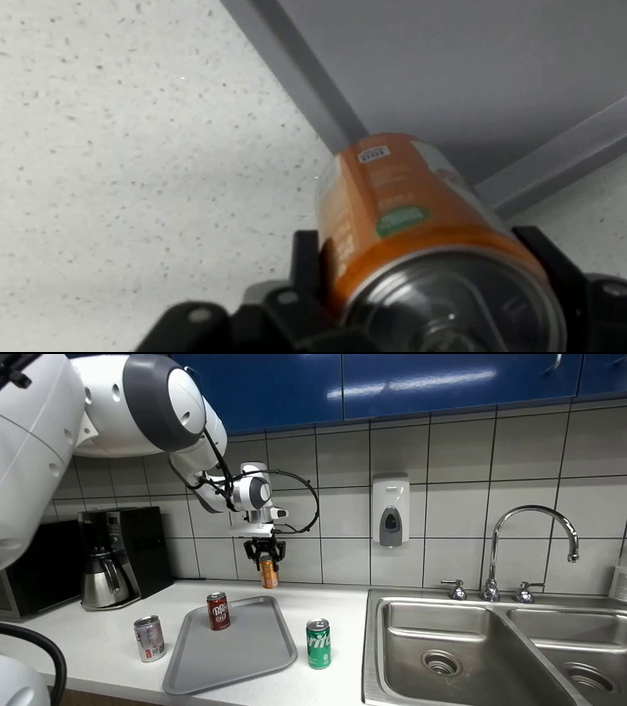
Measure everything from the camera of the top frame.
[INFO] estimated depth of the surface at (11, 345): 0.356 m
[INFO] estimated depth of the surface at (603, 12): 0.281 m
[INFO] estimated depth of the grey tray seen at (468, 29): 0.282 m
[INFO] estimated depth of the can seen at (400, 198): 0.150 m
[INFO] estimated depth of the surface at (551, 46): 0.287 m
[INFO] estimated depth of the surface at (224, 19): 0.280 m
